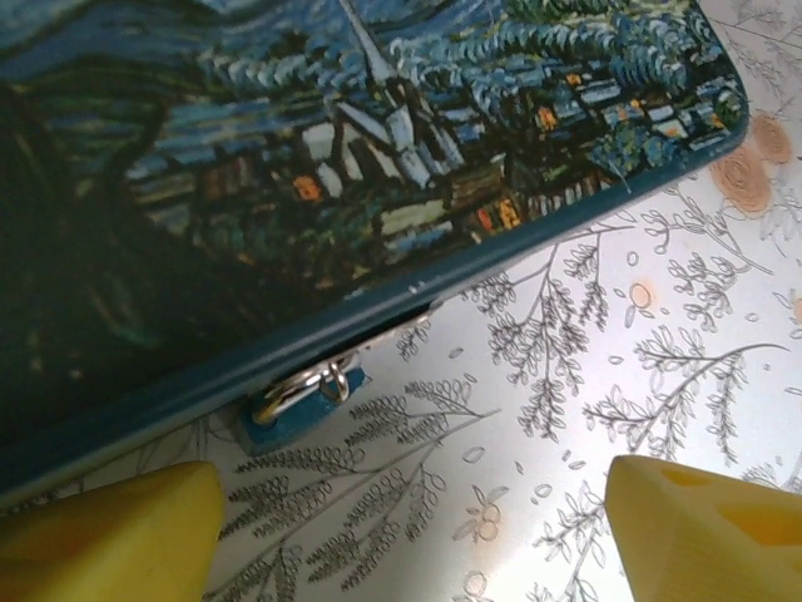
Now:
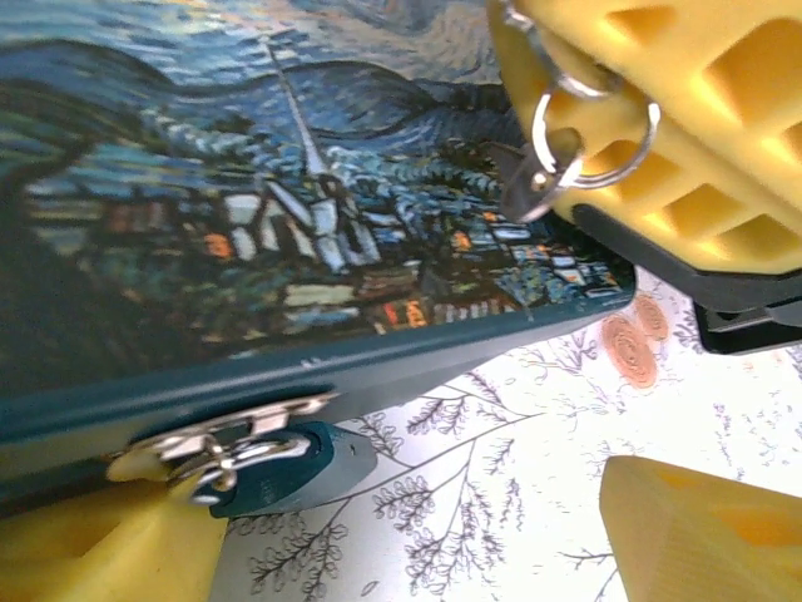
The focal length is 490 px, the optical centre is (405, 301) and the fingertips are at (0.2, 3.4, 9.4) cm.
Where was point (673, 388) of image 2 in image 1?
[790, 215]
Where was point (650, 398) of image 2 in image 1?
[759, 221]
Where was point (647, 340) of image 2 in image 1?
[762, 164]
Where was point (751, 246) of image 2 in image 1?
out of view
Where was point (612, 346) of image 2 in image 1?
[717, 168]
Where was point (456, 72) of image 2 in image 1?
out of view
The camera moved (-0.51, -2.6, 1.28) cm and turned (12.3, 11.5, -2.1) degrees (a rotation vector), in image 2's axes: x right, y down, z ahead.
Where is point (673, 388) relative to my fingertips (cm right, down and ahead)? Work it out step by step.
Same point in image 1: (790, 215)
Lens distortion: small
Corrected for the turn = (790, 215) rotated by (-12.3, -11.5, 2.1) degrees = (649, 336)
Disparity in y = 336 − 388 = -52 px
Pixels from centre = 336 − 301 = 35 px
Depth = (focal length × move down − pixels from centre × move ahead) / disparity = (490 × (-2.6) − 35 × 1.28) / (-52) = (-1274 − 44.8) / (-52) = -1318.8 / (-52) = 25.4 cm
Right of the camera ≈ 14.1 cm
Down from the camera ≈ 4.5 cm
Offset = (right, down, depth) − fingertips = (14.1, 4.5, 25.4) − (0.2, 3.4, 9.4) = (13.9, 1.1, 16.0) cm
Between the fingers? no
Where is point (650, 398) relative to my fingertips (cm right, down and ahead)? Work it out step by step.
Same point in image 1: (759, 221)
Lens distortion: small
Corrected for the turn = (759, 221) rotated by (-12.3, -11.5, 2.1) degrees = (625, 340)
Disparity in y = 340 − 398 = -58 px
Pixels from centre = 340 − 301 = 39 px
Depth = (focal length × move down − pixels from centre × move ahead) / disparity = (490 × (-2.6) − 39 × 1.28) / (-58) = (-1274 − 49.92) / (-58) = -1323.92 / (-58) = 22.8 cm
Right of the camera = (x − centre x) × depth / focal length = (650 − 405) × 22.8 / 490 = 11.4 cm
Down from the camera = (y − centre y) × depth / focal length = (398 − 301) × 22.8 / 490 = 4.5 cm
Offset = (right, down, depth) − fingertips = (11.4, 4.5, 22.8) − (0.2, 3.4, 9.4) = (11.2, 1.1, 13.4) cm
Between the fingers? no
